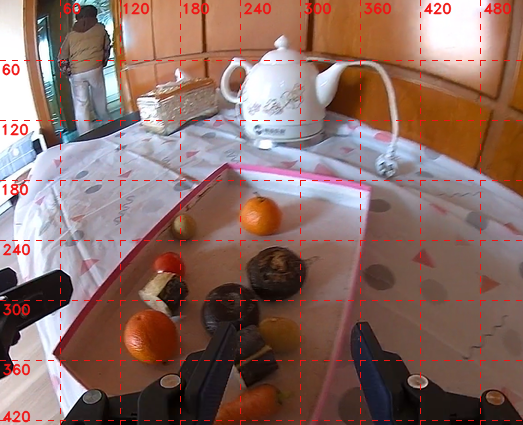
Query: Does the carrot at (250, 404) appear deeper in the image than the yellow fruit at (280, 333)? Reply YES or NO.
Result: NO
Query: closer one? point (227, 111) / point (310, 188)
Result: Point (310, 188), I think.
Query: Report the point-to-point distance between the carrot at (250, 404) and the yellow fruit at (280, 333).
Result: About 2.0 in apart.
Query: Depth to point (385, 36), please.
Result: The camera is 14.9 in from point (385, 36).
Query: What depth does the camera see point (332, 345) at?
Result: About 6.8 in from the camera.
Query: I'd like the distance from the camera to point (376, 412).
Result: I'd say 2.4 in.
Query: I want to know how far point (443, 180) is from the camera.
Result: 14.4 in from the camera.
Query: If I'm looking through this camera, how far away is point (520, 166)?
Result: Maybe 11.5 in.
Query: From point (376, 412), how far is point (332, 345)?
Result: I'd say 4.6 in.
